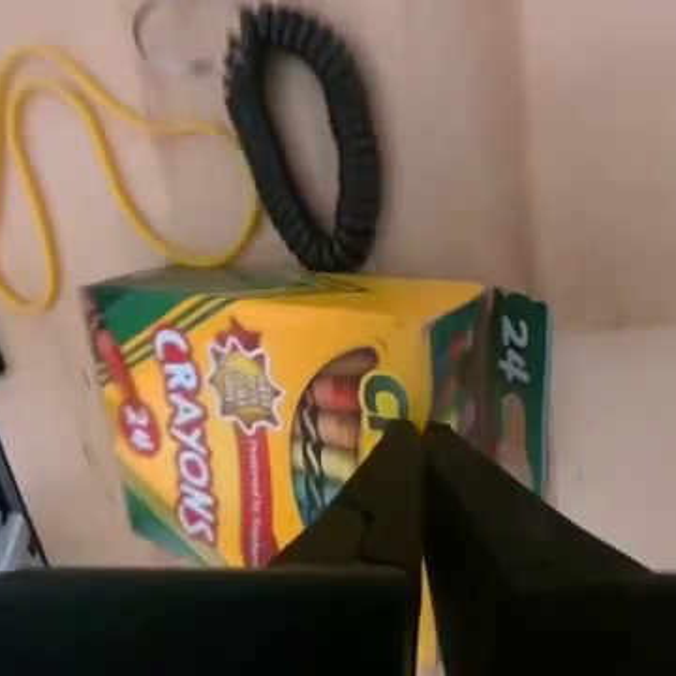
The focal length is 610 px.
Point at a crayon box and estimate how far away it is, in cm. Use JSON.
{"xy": [260, 365], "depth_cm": 12.5}
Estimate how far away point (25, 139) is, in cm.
17.5
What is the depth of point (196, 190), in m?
0.16
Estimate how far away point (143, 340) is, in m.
0.14
